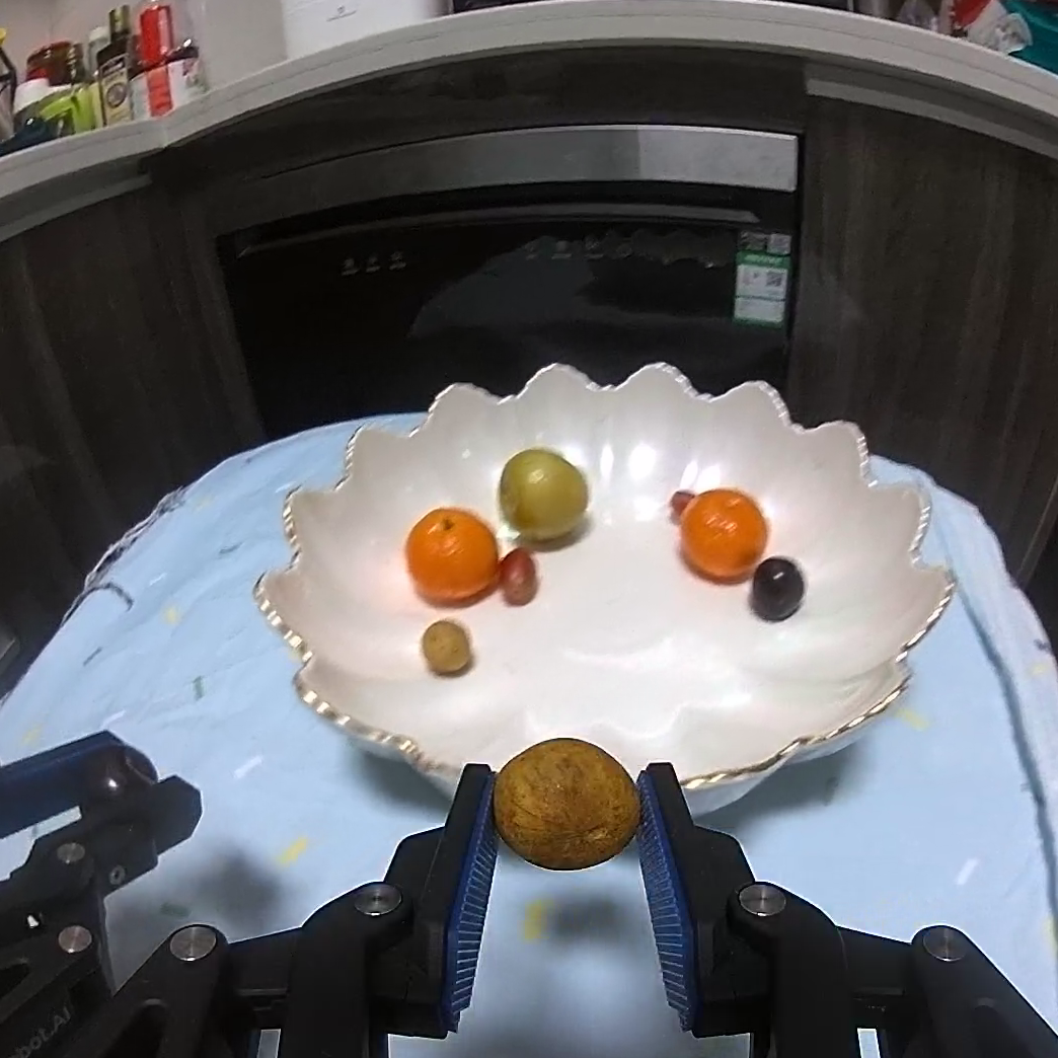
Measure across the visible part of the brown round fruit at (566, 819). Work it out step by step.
Real size: about 2.4 cm
Opposite edges: (566, 739), (566, 870)
Size in pixels = 870 - 739 = 131 px
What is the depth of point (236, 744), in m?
0.247
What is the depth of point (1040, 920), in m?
0.159
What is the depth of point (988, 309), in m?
0.413
